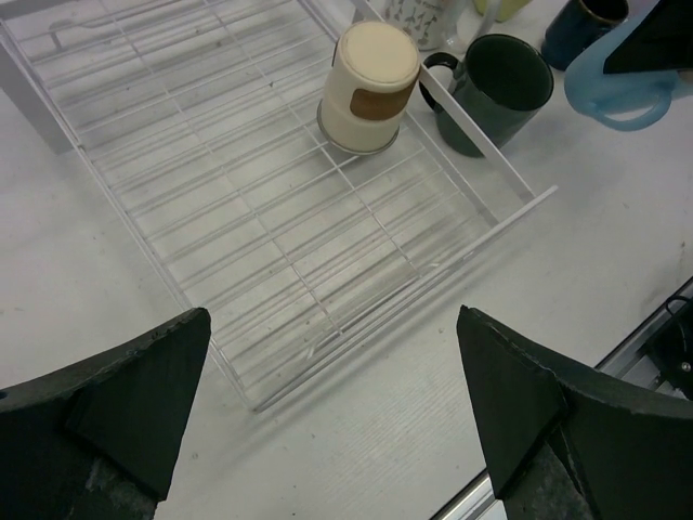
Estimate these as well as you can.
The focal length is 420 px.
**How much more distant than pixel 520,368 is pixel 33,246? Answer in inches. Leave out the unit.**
9.9

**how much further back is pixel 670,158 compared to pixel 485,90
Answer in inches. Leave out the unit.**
3.2

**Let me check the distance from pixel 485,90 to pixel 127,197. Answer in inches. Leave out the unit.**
14.4

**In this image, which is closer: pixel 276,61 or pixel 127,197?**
pixel 127,197

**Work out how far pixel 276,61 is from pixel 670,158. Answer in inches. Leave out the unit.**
19.3

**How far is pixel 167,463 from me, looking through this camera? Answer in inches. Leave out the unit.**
4.5

